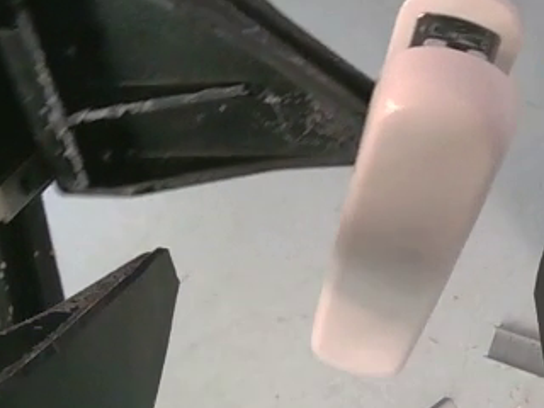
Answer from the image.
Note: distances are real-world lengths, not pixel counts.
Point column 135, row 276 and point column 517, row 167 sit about 21.9 cm from each other.
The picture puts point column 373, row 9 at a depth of 37.1 cm.
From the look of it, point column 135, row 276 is 13.0 cm from the camera.
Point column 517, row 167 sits 30.5 cm from the camera.
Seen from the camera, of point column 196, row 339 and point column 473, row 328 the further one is point column 196, row 339.
